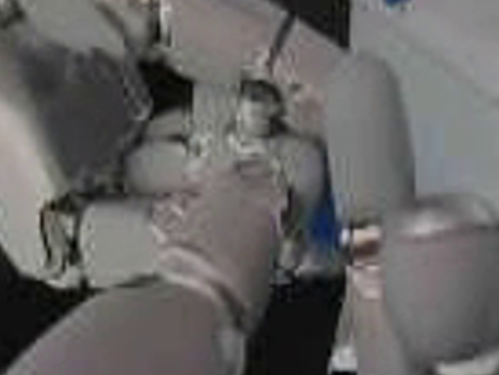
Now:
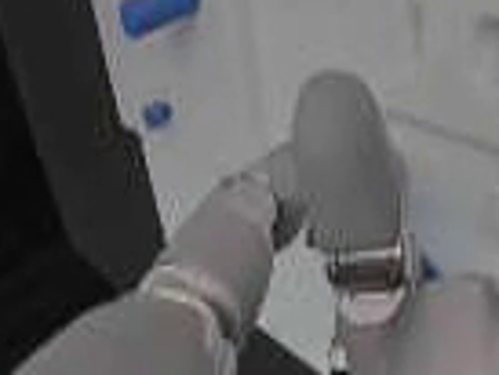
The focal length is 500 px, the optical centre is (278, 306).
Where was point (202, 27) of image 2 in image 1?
out of view
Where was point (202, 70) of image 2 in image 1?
out of view
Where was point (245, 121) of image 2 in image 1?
out of view
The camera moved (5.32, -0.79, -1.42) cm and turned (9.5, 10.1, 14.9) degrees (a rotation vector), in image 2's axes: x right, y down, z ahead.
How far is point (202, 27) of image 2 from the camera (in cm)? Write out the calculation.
Match in image 1: out of view, so can't triangulate
Estimated depth ≈ 21.3 cm
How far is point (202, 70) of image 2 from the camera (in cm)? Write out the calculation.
Match in image 1: out of view, so can't triangulate
Estimated depth ≈ 22.5 cm
